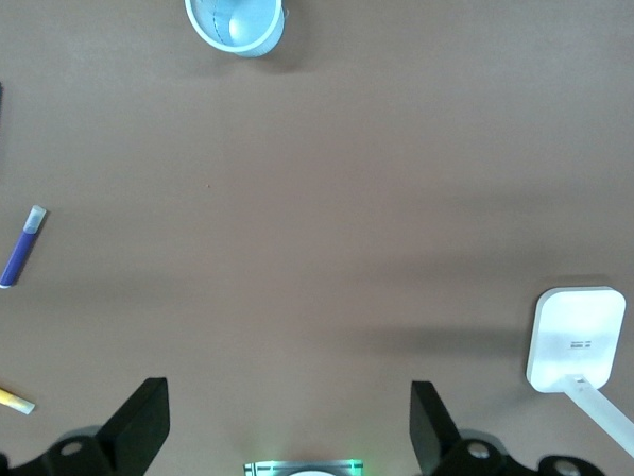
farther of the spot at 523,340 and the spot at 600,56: The spot at 523,340
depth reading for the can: Not in view
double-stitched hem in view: No
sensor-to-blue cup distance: 473 millimeters
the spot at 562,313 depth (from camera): 581 millimeters
